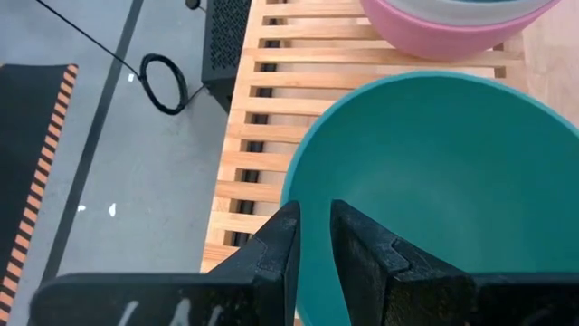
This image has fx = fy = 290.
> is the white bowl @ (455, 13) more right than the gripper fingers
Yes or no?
Yes.
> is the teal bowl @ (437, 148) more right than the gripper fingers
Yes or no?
Yes.
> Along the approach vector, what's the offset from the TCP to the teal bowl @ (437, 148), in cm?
7.1 centimetres.
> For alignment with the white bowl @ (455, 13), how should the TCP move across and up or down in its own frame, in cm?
8.5 centimetres to the right, 8.2 centimetres up.
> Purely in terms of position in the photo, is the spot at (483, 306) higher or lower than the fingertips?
Lower.
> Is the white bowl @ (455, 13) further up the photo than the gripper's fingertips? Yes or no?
Yes.
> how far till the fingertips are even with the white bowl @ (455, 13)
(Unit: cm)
9.4 centimetres.
